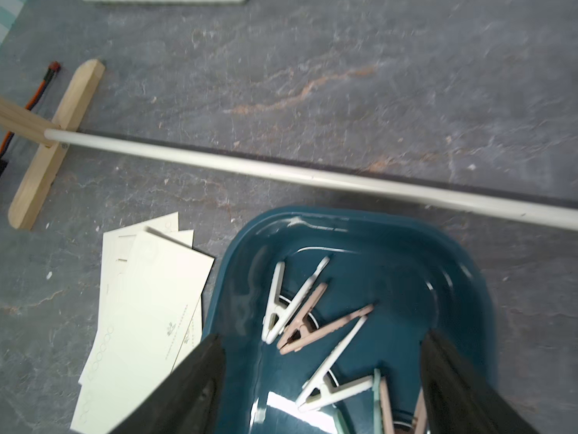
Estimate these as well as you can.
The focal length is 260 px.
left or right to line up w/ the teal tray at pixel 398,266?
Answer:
right
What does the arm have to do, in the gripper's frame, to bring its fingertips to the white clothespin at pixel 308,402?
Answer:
0.9 cm left, 12.5 cm down, 5.2 cm forward
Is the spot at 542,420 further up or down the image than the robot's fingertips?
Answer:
down
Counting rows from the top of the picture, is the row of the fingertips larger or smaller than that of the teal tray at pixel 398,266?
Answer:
larger
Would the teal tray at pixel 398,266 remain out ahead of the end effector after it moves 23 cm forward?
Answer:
no
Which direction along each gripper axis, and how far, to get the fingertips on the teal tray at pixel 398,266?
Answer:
6.3 cm right, 4.7 cm down, 10.5 cm forward
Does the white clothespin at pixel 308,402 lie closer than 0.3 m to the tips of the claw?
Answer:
yes
